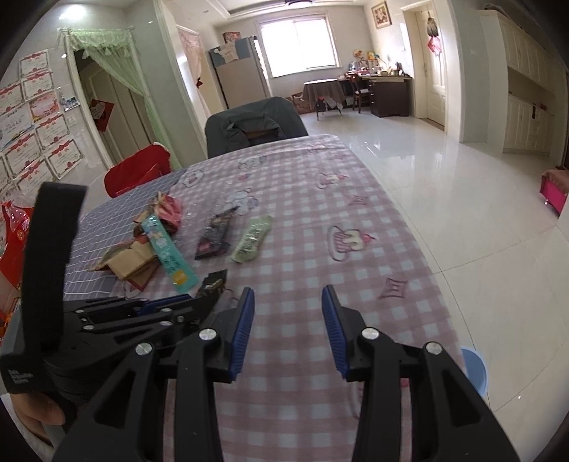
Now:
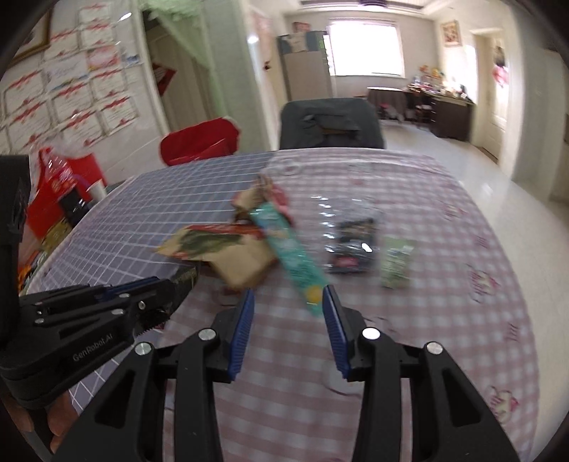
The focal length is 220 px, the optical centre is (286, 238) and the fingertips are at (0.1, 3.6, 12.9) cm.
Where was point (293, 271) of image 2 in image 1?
[165, 262]
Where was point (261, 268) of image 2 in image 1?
[144, 263]
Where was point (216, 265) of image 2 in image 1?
[110, 265]
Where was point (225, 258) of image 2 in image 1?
[117, 260]
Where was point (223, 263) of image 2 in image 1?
[115, 264]
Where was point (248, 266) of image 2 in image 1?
[133, 263]
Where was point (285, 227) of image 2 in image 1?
[160, 229]
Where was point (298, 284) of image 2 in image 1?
[168, 271]
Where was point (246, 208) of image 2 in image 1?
[141, 220]
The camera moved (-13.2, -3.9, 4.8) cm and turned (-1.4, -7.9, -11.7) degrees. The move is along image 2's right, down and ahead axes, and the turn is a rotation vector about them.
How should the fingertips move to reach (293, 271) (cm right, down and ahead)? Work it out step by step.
Match in image 1: (165, 262)
Lens distortion: too large to triangulate
Estimated depth ~ 22.7 cm
Right of the camera = (x - centre x) * depth / focal length = (293 - 286) * 22.7 / 220 = 0.7 cm
Down from the camera = (y - centre y) * depth / focal length = (271 - 238) * 22.7 / 220 = 3.4 cm
From the fingertips = (right, down, depth) - fingertips = (0.7, 3.4, 22.7) - (0.1, 3.6, 12.9) = (0.6, -0.2, 9.8) cm
Would the fingertips close on that exact spot? no
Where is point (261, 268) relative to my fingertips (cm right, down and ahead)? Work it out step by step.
Match in image 1: (144, 263)
Lens distortion: too large to triangulate
Estimated depth ~ 22.1 cm
Right of the camera = (x - centre x) * depth / focal length = (261 - 286) * 22.1 / 220 = -2.5 cm
Down from the camera = (y - centre y) * depth / focal length = (268 - 238) * 22.1 / 220 = 3.0 cm
From the fingertips = (right, down, depth) - fingertips = (-2.5, 3.0, 22.1) - (0.1, 3.6, 12.9) = (-2.6, -0.6, 9.2) cm
Would the fingertips close on that exact spot? no
